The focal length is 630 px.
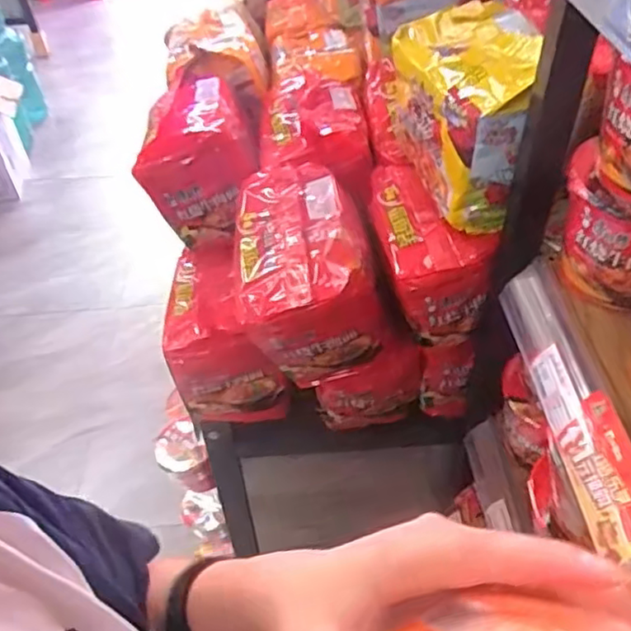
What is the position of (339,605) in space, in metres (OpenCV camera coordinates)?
(0.009, 0.104, 0.224)

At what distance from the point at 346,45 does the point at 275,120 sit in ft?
0.97

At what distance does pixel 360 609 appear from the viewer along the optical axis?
0.22 m

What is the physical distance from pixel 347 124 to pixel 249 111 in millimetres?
167

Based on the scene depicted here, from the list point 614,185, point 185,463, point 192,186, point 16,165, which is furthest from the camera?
point 16,165

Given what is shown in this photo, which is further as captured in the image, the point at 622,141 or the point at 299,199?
the point at 299,199

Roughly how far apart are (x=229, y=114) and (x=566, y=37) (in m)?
0.45

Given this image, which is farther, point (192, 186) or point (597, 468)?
point (192, 186)

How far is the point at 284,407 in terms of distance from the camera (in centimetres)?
79.0

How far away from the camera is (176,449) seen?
104.6cm

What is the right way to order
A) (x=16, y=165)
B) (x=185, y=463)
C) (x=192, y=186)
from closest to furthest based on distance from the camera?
1. (x=192, y=186)
2. (x=185, y=463)
3. (x=16, y=165)

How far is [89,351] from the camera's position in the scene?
2014 millimetres

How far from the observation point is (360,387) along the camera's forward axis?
722 millimetres

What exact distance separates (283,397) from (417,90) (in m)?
0.39

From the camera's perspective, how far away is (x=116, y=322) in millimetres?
2067

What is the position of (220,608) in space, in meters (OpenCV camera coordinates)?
(-0.049, 0.152, 0.327)

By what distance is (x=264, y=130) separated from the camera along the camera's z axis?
0.81m

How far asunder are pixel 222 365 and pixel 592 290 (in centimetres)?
40.6

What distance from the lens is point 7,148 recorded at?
243.2 cm

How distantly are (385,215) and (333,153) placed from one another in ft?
0.33

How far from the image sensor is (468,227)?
0.63 meters

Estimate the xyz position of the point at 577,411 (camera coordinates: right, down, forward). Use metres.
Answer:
(0.202, 0.074, 0.475)

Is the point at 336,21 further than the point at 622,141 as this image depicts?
Yes
